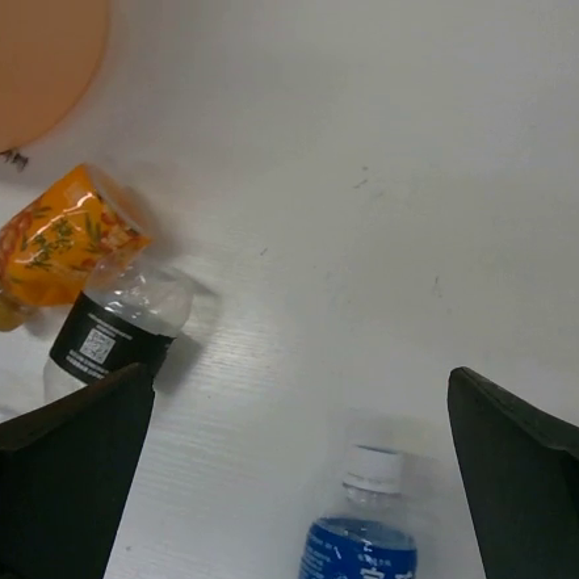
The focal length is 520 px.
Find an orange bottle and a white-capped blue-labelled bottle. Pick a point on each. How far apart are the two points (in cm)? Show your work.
Orange bottle: at (50, 246), depth ~ 30.4 cm
White-capped blue-labelled bottle: at (360, 554), depth ~ 26.2 cm
Gap across the image ~ 24.3 cm
Depth gap = 30.4 - 26.2 = 4.2 cm
Distance = sqrt(gap across the image**2 + depth gap**2) = sqrt(24.3**2 + 4.2**2) = 24.7 cm
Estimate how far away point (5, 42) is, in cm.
30.2
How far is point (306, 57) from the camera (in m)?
0.368
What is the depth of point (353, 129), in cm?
35.6
